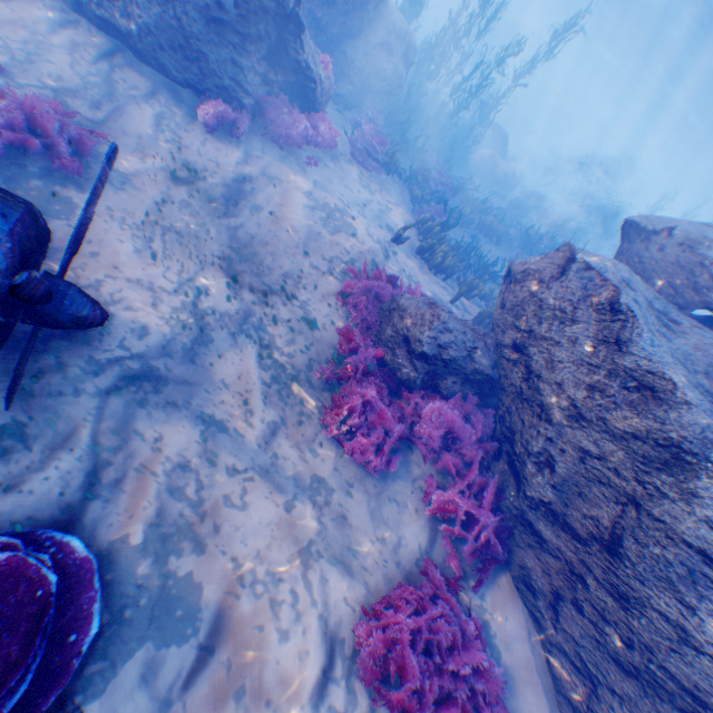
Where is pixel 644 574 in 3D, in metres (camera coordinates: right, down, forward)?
(3.02, 2.29, 3.74)

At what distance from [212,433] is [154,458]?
2.23ft

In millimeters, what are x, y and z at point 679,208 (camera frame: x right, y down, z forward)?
(60331, -27613, 66688)

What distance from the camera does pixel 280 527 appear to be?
4.16m

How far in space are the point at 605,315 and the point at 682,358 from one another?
1051mm

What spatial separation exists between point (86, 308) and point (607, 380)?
19.2 feet

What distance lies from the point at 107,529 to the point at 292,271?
16.1ft

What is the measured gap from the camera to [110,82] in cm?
671

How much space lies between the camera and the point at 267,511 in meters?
4.18

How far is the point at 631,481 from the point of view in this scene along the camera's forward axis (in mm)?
3984

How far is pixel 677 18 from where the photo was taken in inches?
872

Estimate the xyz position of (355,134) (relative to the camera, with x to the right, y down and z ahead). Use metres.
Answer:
(-0.02, -6.58, 10.55)

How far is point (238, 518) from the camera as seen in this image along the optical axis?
400 centimetres

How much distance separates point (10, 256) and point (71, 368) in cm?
140

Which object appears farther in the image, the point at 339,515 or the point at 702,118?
the point at 702,118

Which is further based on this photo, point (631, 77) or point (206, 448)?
point (631, 77)

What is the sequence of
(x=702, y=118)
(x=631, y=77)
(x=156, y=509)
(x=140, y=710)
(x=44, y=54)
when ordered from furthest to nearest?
(x=631, y=77) → (x=702, y=118) → (x=44, y=54) → (x=156, y=509) → (x=140, y=710)

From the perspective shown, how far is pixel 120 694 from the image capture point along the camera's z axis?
275cm

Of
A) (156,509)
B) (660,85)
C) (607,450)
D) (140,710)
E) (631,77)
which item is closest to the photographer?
(140,710)

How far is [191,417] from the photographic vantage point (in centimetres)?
435

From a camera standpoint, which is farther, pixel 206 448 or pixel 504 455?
pixel 504 455

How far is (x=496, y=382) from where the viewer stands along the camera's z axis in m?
5.99

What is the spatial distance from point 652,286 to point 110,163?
8.26m
